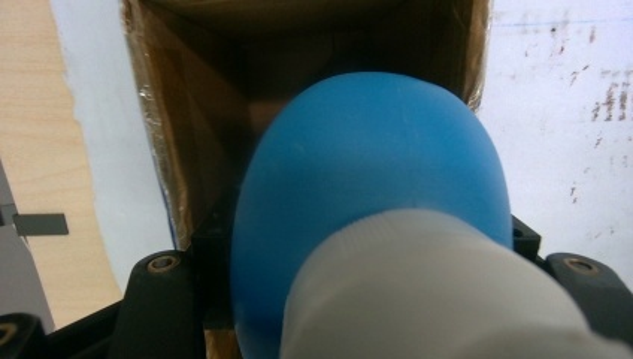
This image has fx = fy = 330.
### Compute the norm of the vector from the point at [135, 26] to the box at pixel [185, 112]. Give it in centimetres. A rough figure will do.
The distance is about 3 centimetres.

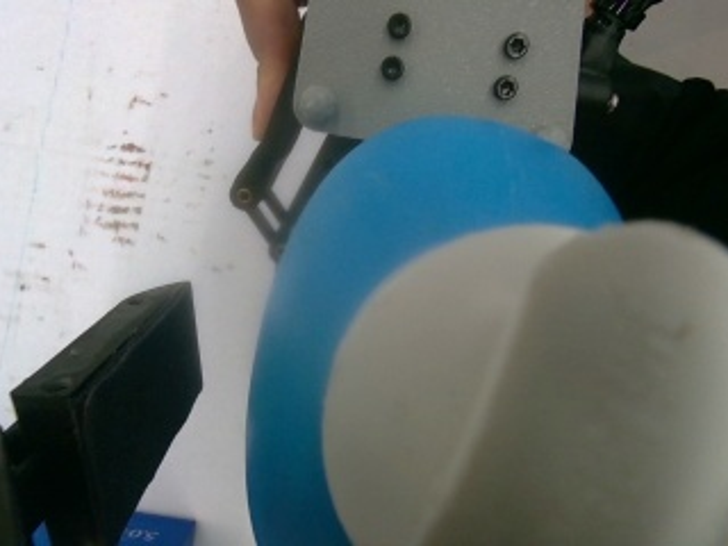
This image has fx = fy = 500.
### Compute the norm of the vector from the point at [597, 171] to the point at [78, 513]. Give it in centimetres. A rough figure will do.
The distance is about 46 centimetres.

